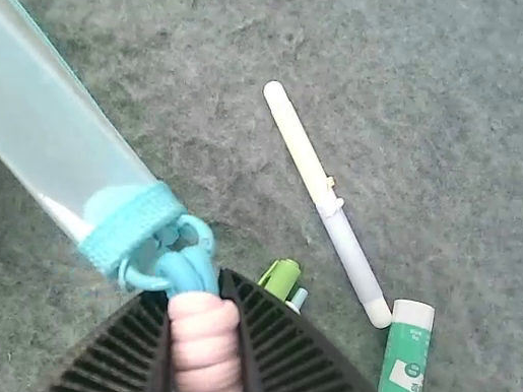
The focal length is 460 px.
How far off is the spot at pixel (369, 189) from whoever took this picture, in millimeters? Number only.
263
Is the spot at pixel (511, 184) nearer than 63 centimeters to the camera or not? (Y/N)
Y
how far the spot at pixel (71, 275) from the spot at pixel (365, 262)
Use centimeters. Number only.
14.6
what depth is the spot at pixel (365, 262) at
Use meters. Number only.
0.240
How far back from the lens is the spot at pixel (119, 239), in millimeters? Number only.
115
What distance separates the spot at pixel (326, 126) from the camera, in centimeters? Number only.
26.9
